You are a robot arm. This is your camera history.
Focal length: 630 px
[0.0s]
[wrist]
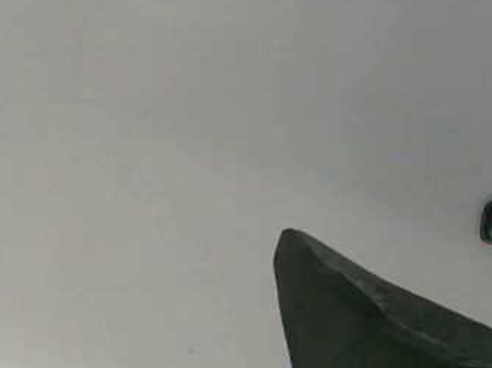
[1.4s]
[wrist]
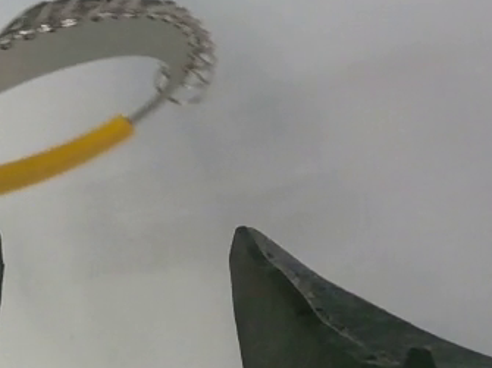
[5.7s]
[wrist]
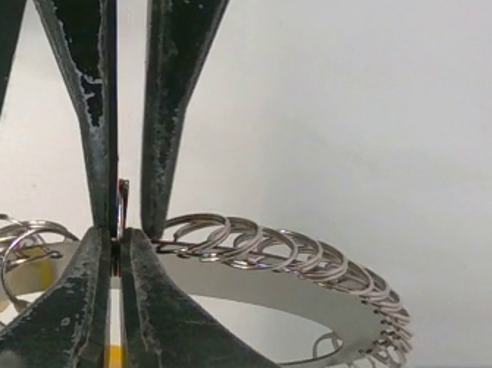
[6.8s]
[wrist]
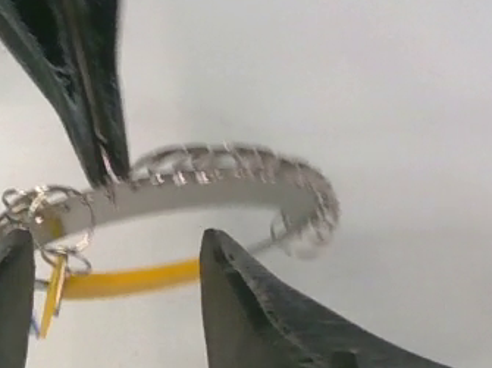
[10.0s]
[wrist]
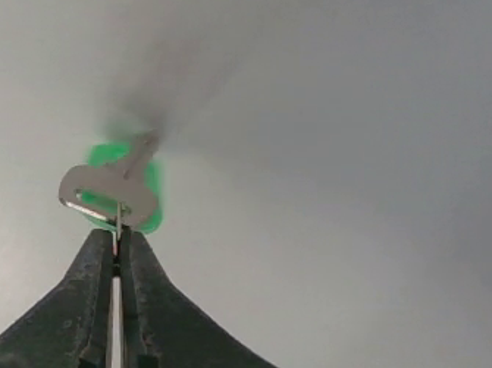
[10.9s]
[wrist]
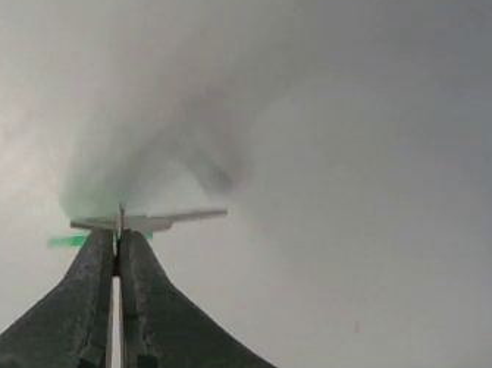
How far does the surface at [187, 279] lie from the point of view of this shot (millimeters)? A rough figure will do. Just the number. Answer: 213
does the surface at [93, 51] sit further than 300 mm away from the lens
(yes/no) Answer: No
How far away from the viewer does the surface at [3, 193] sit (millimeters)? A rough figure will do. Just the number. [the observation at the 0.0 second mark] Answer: 306
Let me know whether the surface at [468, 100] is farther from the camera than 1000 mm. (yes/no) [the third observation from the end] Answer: No
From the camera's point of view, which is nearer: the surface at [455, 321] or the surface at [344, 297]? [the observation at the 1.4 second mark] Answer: surface at [344, 297]
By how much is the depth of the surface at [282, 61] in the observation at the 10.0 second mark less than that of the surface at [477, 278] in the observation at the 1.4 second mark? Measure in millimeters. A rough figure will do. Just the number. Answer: 184
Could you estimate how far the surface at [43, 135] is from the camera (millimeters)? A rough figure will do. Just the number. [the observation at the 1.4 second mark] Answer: 378
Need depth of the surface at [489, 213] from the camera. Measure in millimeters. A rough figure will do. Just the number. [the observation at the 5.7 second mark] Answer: 505
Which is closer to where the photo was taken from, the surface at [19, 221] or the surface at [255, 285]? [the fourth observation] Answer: surface at [255, 285]
